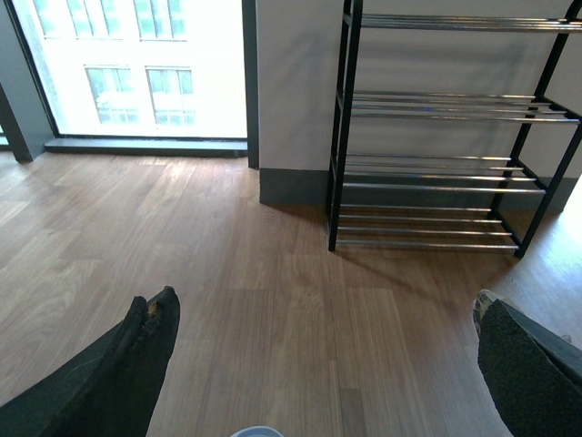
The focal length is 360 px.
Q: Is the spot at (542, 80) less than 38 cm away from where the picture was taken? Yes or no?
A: No.
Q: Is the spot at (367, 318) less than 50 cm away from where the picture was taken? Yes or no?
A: No.
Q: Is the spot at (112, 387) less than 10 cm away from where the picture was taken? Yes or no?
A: Yes.
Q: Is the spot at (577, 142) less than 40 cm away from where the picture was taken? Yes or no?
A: No.
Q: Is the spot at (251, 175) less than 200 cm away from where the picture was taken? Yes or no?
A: Yes.
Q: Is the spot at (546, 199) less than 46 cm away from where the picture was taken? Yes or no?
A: No.
